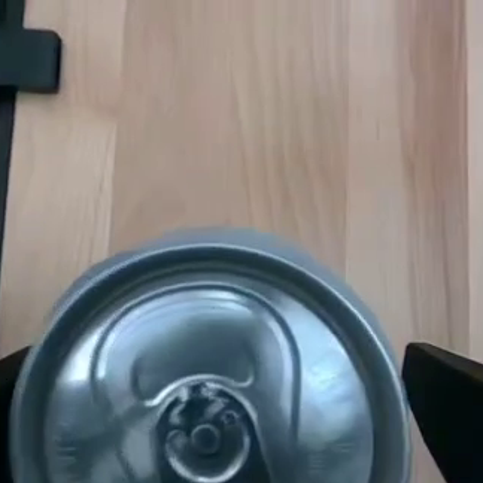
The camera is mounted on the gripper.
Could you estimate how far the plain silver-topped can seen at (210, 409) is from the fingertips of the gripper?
Roughly 33 mm
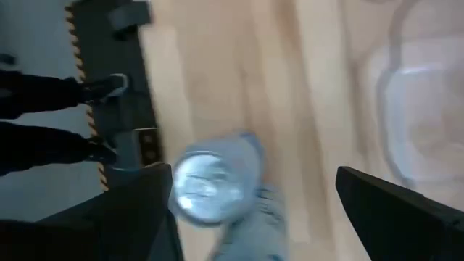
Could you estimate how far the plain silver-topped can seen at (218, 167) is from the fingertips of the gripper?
Roughly 50 mm
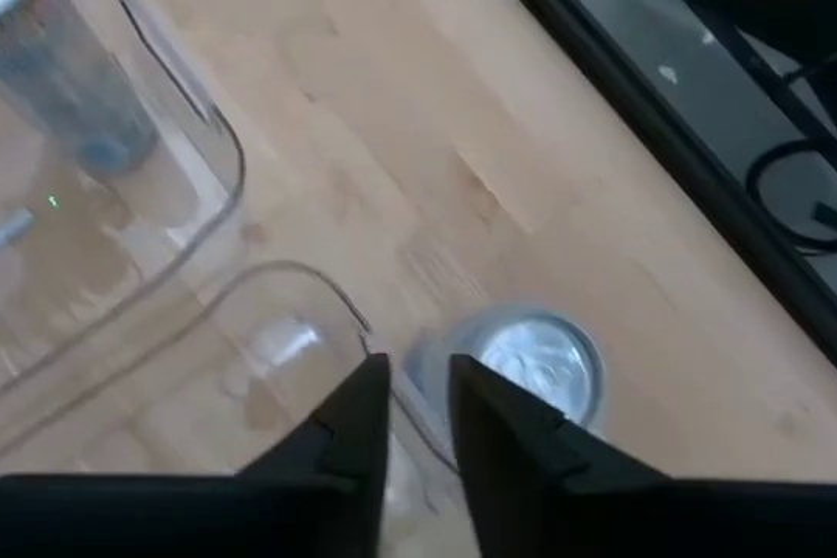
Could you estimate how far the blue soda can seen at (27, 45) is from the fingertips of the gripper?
Roughly 194 mm
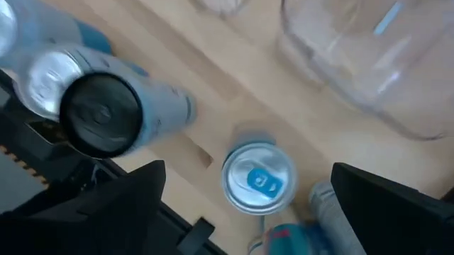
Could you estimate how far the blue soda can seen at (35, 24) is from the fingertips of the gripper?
Roughly 202 mm
